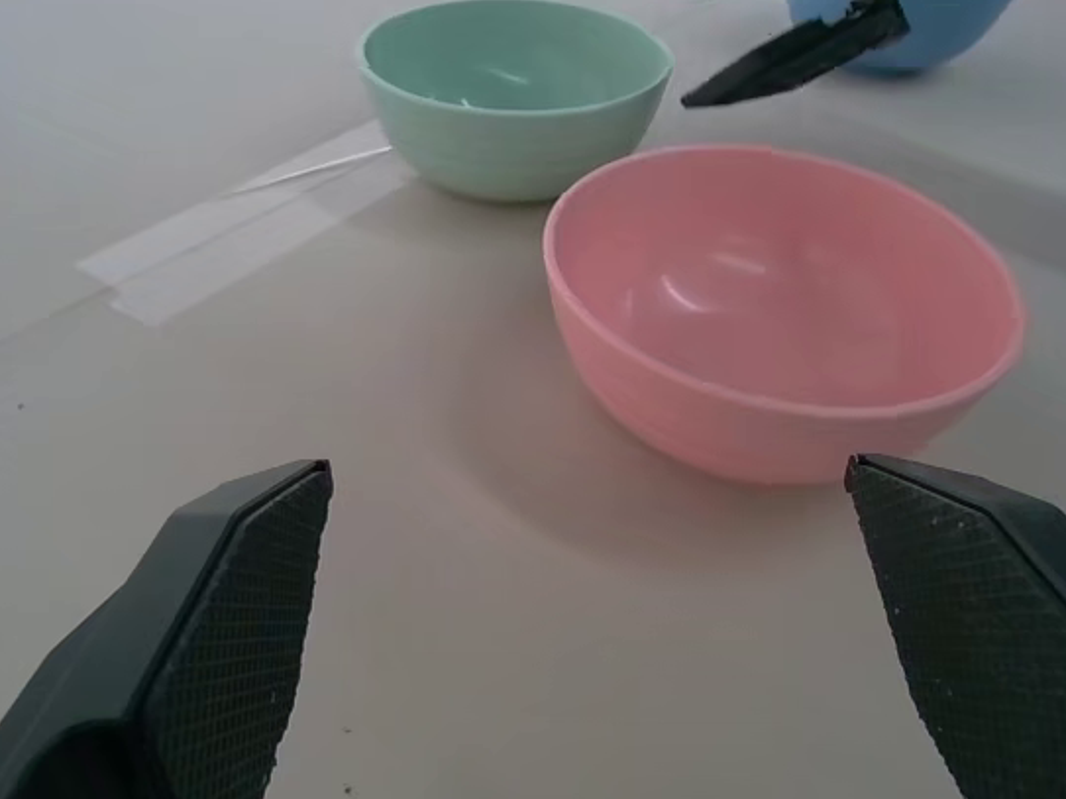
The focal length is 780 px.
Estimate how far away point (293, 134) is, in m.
0.377
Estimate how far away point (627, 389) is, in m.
0.205
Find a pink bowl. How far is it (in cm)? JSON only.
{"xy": [786, 315], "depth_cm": 27.5}
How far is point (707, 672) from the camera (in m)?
0.186
